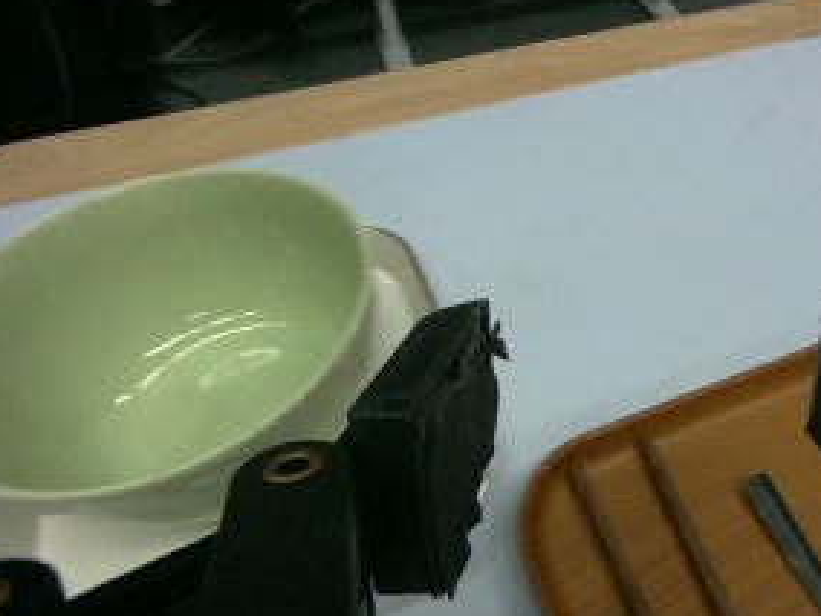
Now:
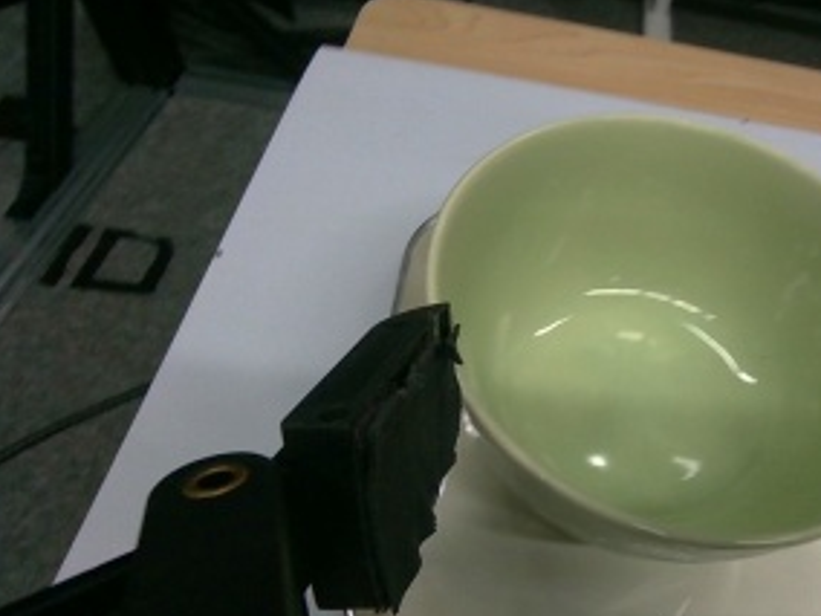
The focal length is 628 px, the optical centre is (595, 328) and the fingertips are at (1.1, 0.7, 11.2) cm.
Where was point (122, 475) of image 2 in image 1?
out of view
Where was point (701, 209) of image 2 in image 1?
[237, 232]
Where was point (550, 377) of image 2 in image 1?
[159, 423]
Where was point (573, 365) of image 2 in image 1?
[180, 405]
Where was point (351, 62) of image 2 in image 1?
out of view
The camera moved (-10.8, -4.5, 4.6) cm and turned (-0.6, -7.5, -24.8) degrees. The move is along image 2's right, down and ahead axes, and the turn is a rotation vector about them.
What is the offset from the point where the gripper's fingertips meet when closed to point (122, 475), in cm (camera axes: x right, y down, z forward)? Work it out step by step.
In image 1: out of view, so can't triangulate
Depth by eye ~ 15.8 cm
Right of the camera = (x - centre x) * depth / focal length = (122 - 595) * 15.8 / 628 = -11.9 cm
Down from the camera = (y - centre y) * depth / focal length = (475 - 328) * 15.8 / 628 = 3.7 cm
From the fingertips = (right, down, depth) - fingertips = (-11.9, 3.7, 15.8) - (1.1, 0.7, 11.2) = (-13.0, 3.0, 4.6) cm
Between the fingers? no
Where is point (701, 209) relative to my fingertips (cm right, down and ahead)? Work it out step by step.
In image 1: (237, 232)
Lens distortion: small
Without the rotation = (237, 232) rotated by (0.6, 7.5, 24.8) degrees = (405, 114)
Shift in x = 405 - 701 = -296 px
Pixels from centre = 405 - 595 = -190 px
Depth = (focal length * move right - pixels from centre * move ahead) / shift = (628 * (-10.8) - (-190) * 4.6) / (-296) = (-6782.4 - (-874)) / (-296) = -5908.4 / (-296) = 20.0 cm
Right of the camera = (x - centre x) * depth / focal length = (701 - 595) * 20.0 / 628 = 3.4 cm
Down from the camera = (y - centre y) * depth / focal length = (209 - 328) * 20.0 / 628 = -3.8 cm
From the fingertips = (right, down, depth) - fingertips = (3.4, -3.8, 20.0) - (1.1, 0.7, 11.2) = (2.3, -4.5, 8.8) cm
Between the fingers? no
